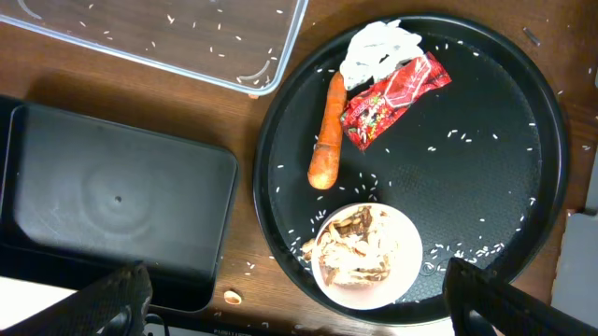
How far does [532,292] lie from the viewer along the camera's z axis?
15.43 inches

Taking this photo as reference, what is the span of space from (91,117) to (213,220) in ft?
0.577

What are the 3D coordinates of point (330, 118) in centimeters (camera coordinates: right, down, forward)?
(3.3, -5.5, 32.7)

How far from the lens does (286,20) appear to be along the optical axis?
0.333 metres

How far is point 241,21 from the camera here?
0.330 m

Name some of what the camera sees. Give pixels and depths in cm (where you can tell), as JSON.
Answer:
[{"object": "shallow black tray", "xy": [112, 206], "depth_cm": 35.0}, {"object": "small white bowl", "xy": [406, 233], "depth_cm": 33.2}, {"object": "red-and-silver wrapper", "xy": [392, 94], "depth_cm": 33.0}, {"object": "round black tray", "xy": [486, 187], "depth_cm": 36.8}, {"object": "clear tub", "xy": [187, 38]}, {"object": "carrot stick", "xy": [325, 150], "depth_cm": 32.5}]

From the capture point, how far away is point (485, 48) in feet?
1.107

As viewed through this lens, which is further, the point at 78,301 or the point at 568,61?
the point at 568,61

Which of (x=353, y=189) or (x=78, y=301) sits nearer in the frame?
(x=78, y=301)

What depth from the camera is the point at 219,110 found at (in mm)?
342

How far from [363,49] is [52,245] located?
420 millimetres

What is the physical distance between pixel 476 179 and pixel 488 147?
0.040 metres

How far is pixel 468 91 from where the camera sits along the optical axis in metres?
0.350

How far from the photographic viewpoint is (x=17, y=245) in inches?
13.78

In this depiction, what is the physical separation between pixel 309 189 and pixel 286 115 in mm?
91

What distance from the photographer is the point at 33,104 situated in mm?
322

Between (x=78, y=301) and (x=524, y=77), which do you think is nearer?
(x=78, y=301)

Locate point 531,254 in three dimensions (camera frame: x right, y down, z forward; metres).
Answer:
(0.286, 0.106, 0.371)
